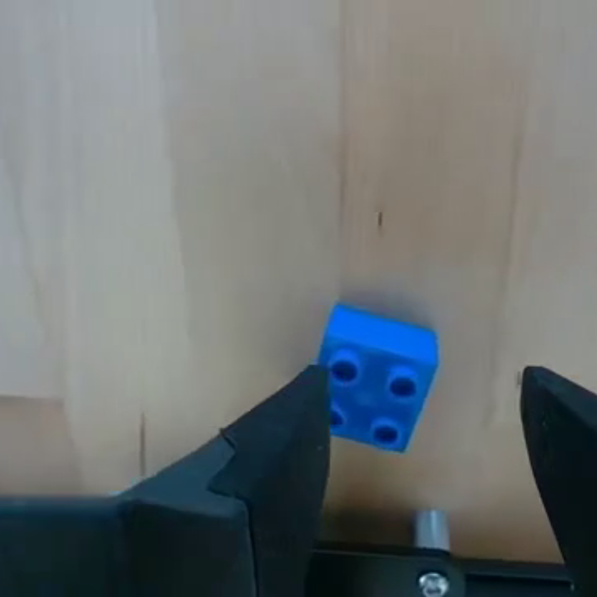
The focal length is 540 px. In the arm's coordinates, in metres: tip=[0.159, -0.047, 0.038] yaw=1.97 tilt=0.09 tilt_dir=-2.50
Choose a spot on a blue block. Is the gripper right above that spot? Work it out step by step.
Blue block: pixel (378, 350)
Spot straight below the gripper: (416, 348)
Gap right in the picture ≈ -0.010 m
Gap up in the picture ≈ 0.000 m
Picture right, in the arm's axes = (cos(yaw), sin(yaw)) = (cos(1.97), sin(1.97)) = (-0.389, 0.921)
Picture up, in the arm's axes = (-sin(yaw), cos(yaw)) = (-0.921, -0.389)
Move = gap right × picture right + gap up × picture up = -0.010 × (-0.389, 0.921) + 0.000 × (-0.921, -0.389) = (0.004, -0.009) m
Target = tip + move = (0.159, -0.047) + (0.004, -0.009) = (0.163, -0.056) m
Distance to move = √(0.004² + (-0.009)²) = 0.010 m
Lined up (within 0.02 m)? 0.010 < 0.02, so yes
